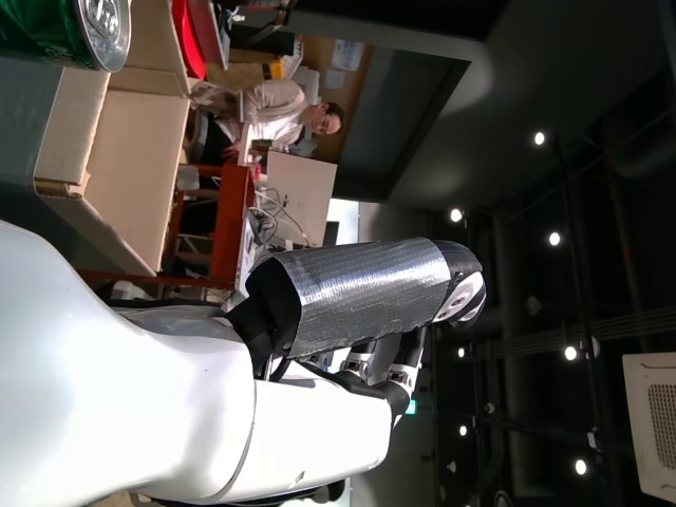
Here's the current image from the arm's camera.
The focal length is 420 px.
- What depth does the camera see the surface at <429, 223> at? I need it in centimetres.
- It's about 621.9 centimetres away.
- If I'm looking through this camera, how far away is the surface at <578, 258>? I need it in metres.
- The depth is 4.220 metres.
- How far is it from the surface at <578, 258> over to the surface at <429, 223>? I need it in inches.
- About 92.1 inches, straight-line.
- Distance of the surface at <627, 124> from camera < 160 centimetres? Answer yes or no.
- no
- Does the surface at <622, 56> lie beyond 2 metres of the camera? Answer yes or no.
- yes
